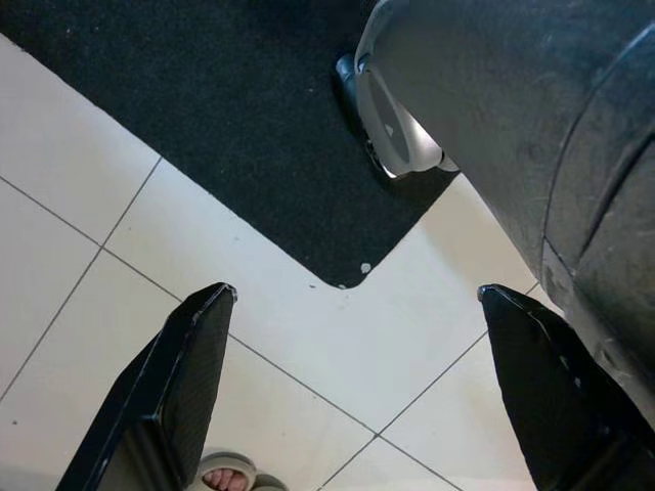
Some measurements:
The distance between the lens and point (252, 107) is 60.0 cm.
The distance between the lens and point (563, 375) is 7.3 cm.
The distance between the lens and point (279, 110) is 60.2 cm.
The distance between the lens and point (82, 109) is 59.4 cm.
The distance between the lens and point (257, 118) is 60.5 cm.
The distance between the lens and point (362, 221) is 66.5 cm.
